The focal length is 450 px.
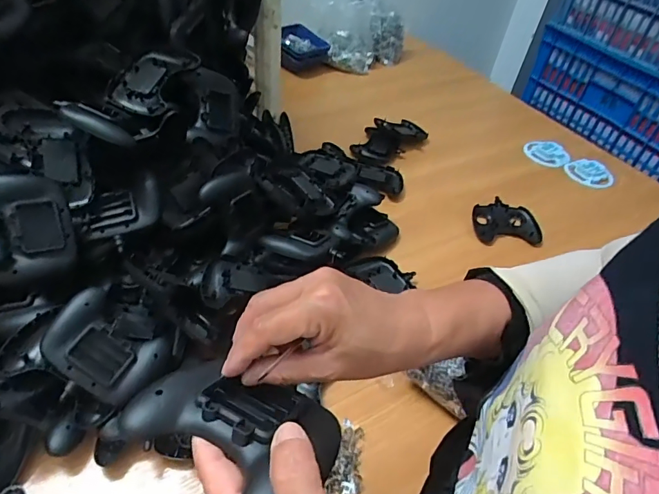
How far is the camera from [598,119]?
142.2 cm

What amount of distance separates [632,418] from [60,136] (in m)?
0.62

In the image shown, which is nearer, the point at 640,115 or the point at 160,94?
the point at 160,94

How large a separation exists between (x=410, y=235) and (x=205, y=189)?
38.5 centimetres

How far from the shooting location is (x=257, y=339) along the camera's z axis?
0.879ft

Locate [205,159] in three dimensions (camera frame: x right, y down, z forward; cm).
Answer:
(-17.3, -12.2, 63.2)

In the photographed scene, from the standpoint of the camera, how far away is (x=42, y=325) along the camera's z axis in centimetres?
48.1

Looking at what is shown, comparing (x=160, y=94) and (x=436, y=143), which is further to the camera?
(x=436, y=143)

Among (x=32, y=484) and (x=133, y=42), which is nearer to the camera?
(x=32, y=484)

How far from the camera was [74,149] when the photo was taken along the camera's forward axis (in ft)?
1.82

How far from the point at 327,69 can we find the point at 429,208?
556 millimetres

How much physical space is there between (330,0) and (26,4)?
736 mm

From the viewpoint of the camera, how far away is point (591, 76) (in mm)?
1348

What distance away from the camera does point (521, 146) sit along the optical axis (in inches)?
43.14

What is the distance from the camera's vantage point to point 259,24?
76.4cm

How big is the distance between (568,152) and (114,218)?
1.00 m

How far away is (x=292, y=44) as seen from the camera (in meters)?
1.14

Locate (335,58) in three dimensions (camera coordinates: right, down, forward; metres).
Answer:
(0.015, -0.505, 1.224)

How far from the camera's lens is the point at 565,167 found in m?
1.06

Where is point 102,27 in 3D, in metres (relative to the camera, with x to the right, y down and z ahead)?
(-0.315, -0.305, 0.629)

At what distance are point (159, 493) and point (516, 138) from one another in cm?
103.9

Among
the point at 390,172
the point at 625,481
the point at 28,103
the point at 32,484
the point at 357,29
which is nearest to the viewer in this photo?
the point at 625,481

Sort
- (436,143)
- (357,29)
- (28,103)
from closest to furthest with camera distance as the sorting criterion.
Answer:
(28,103) < (436,143) < (357,29)
